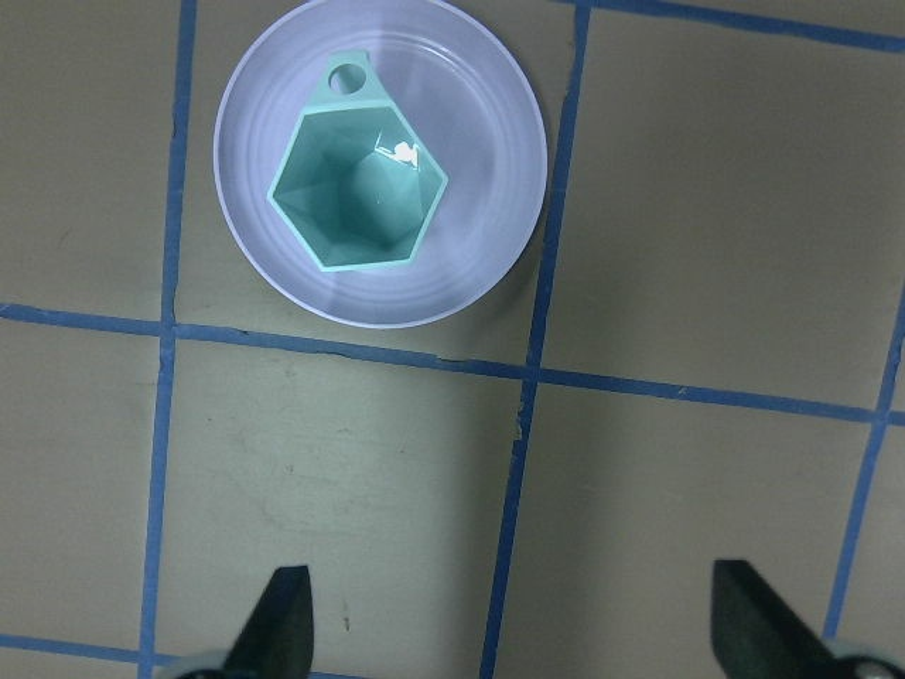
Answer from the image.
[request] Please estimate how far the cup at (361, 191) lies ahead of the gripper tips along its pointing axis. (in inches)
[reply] 10.6 in.
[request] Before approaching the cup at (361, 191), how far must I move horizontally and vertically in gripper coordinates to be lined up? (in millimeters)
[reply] 75 mm to the left; 123 mm up.
